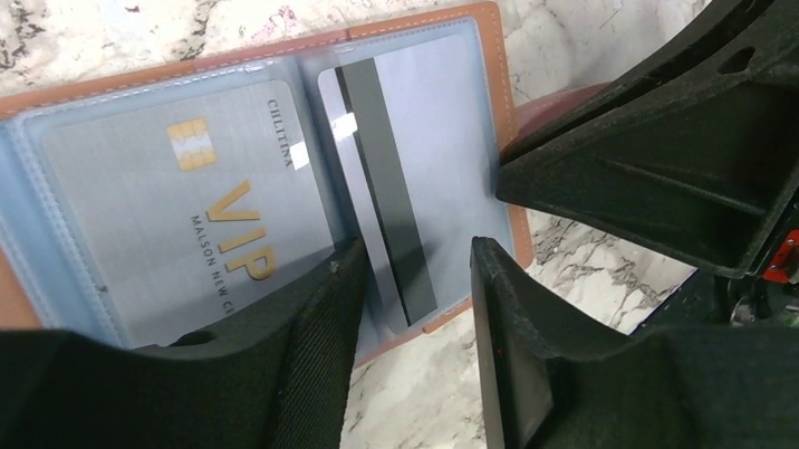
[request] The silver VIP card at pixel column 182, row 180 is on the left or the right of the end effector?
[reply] left
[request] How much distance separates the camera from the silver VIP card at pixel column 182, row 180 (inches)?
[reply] roughly 4.6 inches
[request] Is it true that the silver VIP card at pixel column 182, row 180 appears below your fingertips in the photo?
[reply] no
